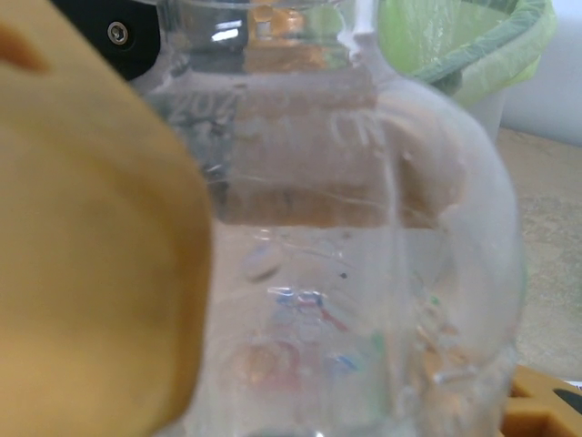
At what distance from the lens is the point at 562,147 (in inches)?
21.43

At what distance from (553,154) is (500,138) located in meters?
0.081

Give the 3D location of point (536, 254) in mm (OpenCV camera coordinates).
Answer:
(308, 47, 442)

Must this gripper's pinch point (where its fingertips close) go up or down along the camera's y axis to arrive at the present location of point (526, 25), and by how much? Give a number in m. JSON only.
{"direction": "up", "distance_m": 0.160}

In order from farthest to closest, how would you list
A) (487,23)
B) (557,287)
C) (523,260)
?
(523,260) > (557,287) > (487,23)

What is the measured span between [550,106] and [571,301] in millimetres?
322

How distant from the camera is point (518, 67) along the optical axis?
0.818 feet

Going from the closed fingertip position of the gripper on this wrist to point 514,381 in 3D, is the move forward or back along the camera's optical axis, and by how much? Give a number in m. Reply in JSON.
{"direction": "back", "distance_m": 0.029}

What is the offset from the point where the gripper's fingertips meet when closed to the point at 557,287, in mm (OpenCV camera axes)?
(309, 48, 315)

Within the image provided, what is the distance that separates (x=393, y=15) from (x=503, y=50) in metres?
0.225

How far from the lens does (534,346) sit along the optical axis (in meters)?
0.376

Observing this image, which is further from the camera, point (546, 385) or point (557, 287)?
point (557, 287)

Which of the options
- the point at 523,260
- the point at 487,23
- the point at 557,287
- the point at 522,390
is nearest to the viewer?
the point at 522,390

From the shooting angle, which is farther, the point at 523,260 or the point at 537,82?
the point at 537,82

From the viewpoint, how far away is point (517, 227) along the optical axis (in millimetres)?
467

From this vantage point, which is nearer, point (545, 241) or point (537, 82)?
point (545, 241)

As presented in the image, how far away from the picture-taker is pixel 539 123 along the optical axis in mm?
580

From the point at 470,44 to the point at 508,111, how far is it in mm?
457

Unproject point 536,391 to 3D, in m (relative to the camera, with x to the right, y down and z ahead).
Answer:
(0.043, 0.031, 0.062)

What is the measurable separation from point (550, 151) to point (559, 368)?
1.113 feet

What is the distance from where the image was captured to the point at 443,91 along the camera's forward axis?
23.6cm

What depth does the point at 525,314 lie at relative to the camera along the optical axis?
0.400 meters

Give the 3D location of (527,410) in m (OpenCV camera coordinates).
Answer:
(0.039, 0.031, 0.057)

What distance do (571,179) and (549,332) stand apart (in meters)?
0.243

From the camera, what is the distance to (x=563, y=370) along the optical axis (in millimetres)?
354

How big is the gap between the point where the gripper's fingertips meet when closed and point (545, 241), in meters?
0.481

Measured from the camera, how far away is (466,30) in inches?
13.17
